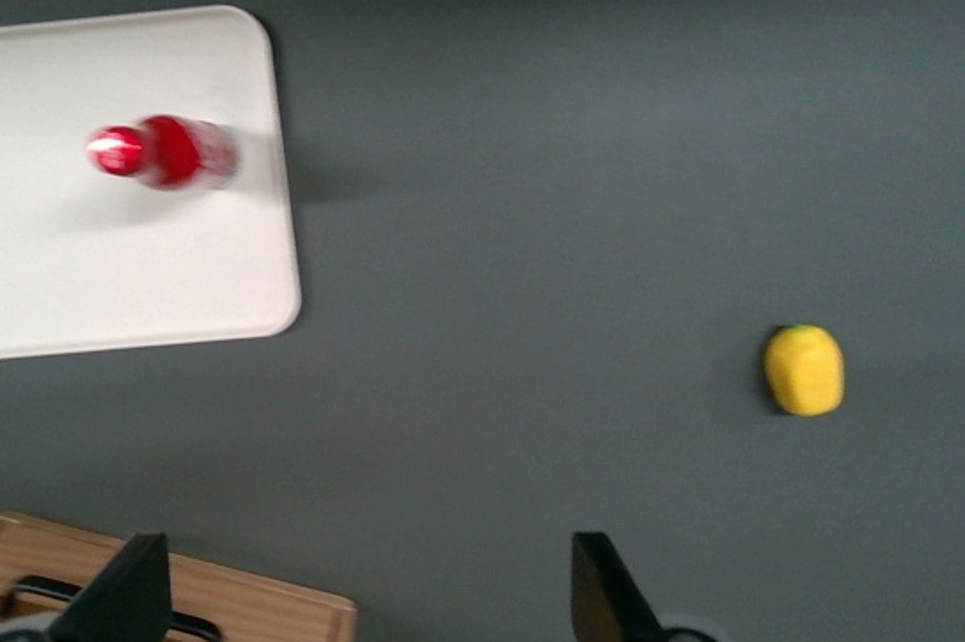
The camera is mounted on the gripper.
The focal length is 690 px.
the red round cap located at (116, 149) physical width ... 32 mm
